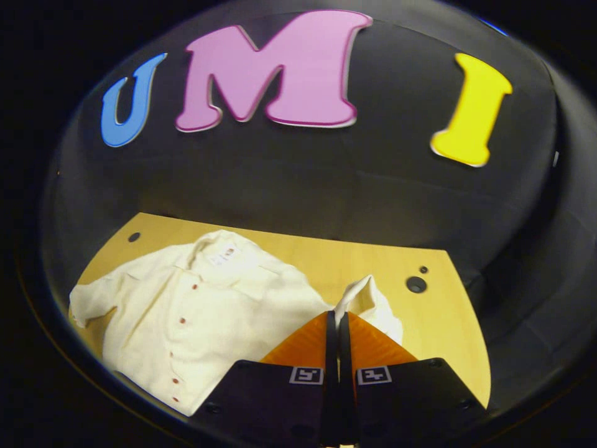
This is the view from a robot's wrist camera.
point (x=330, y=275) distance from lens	0.417 m
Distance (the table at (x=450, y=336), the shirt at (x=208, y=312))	0.466 m
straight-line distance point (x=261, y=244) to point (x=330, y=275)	0.204 m
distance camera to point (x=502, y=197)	0.317 m
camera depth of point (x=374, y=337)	0.091 m
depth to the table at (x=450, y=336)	0.246 m
